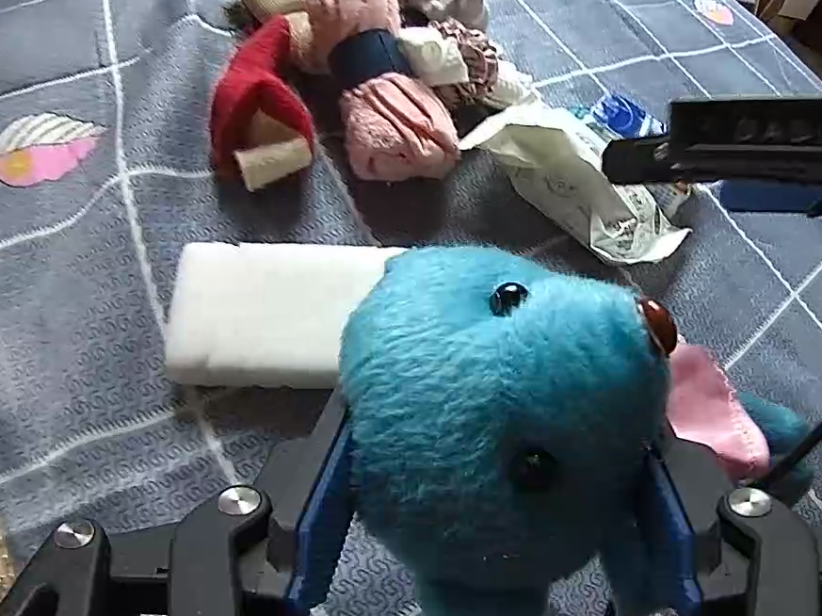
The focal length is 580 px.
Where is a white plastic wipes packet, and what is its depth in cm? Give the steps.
Pixel: (549, 153)
Edges: (496, 114), (670, 253)
Span in pixels = sqrt((670 - 496)^2 + (253 - 114)^2) = 223 px
Real span: about 11.4 cm
Distance = focal length * real span / span in pixels = 580 * 11.4 / 223 = 29.7 cm
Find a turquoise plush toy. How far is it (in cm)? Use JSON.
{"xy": [502, 386], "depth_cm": 9.1}
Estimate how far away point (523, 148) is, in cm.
27.9
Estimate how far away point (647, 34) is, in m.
0.465
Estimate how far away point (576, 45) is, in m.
0.421
